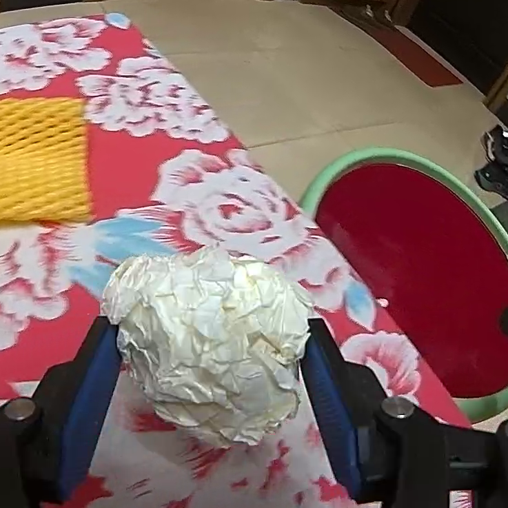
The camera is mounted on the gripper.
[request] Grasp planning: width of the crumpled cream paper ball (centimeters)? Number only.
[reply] 4.8
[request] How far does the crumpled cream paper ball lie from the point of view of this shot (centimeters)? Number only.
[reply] 9.8
